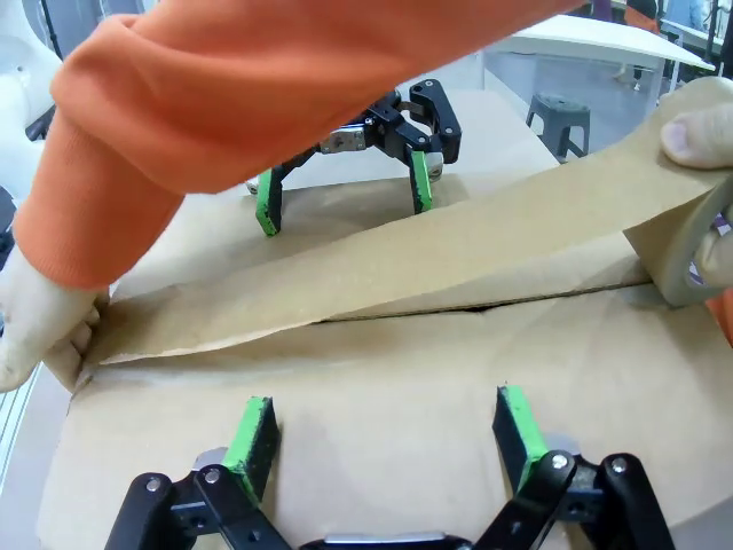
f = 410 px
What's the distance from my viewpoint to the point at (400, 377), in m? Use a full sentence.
In camera coordinates, the point at (400, 377) has a depth of 0.158 m.
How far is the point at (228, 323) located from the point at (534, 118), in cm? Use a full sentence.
As the crow flies, the point at (228, 323) to the point at (534, 118) is 225.1 cm.
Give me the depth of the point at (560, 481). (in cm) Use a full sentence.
The point at (560, 481) is at a depth of 8.2 cm.
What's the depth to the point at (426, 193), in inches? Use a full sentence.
The estimated depth of the point at (426, 193) from the camera is 9.5 in.
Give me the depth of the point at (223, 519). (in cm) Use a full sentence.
From the viewpoint of this photo, the point at (223, 519) is 8.3 cm away.
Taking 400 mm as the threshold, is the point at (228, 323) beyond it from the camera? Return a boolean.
false
